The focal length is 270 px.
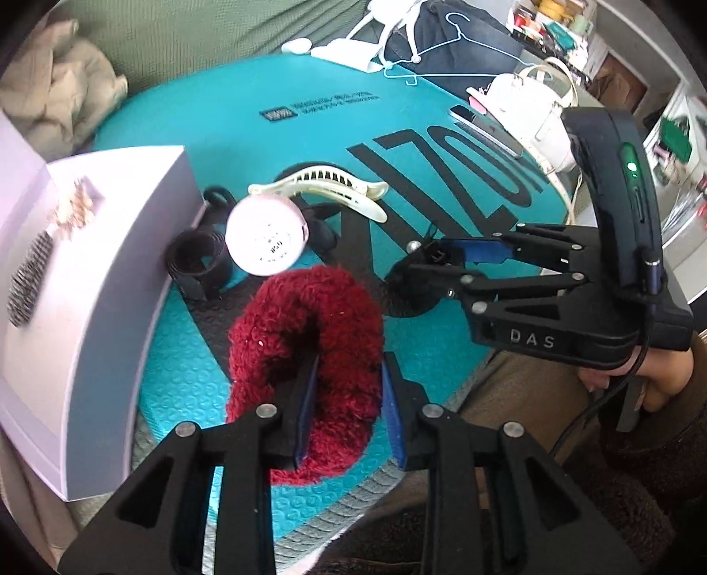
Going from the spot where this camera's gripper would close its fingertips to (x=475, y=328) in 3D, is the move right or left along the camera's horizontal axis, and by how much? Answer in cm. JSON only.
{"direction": "right", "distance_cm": 5.6}

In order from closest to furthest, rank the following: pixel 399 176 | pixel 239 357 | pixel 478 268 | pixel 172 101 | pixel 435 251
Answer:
pixel 239 357
pixel 435 251
pixel 478 268
pixel 399 176
pixel 172 101

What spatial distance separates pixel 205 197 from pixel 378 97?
1.041 ft

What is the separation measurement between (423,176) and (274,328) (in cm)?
22.9

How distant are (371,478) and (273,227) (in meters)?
0.163

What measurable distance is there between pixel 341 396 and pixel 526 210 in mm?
316

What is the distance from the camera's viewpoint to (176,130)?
0.800ft

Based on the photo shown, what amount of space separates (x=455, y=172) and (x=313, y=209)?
0.190 m

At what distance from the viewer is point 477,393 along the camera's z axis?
0.603ft

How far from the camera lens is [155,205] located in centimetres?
12.6

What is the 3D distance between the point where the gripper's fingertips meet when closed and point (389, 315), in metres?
0.058

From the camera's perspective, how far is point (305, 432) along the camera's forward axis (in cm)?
7.8

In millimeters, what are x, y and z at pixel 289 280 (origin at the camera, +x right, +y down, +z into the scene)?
(-26, -3, 118)

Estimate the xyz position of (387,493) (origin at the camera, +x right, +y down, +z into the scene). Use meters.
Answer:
(0.025, 0.134, 0.138)

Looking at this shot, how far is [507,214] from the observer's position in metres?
0.261

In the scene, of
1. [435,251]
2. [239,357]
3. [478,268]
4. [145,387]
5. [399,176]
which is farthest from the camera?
[399,176]

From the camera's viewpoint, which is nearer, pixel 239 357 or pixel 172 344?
pixel 239 357

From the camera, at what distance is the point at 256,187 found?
19.3 centimetres

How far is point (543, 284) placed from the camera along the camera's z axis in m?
0.106

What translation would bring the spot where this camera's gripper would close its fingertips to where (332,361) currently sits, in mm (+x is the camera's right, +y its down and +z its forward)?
(-7, -5, -24)

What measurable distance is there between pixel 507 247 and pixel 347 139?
0.675ft

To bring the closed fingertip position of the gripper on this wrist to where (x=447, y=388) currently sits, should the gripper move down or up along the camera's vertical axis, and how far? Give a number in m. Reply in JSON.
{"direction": "down", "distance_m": 0.032}

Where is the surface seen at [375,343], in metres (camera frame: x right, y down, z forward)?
(0.011, 0.024, 0.113)

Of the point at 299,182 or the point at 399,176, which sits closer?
the point at 299,182

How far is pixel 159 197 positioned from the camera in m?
0.128

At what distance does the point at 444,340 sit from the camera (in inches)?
6.97

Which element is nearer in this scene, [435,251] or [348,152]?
[435,251]
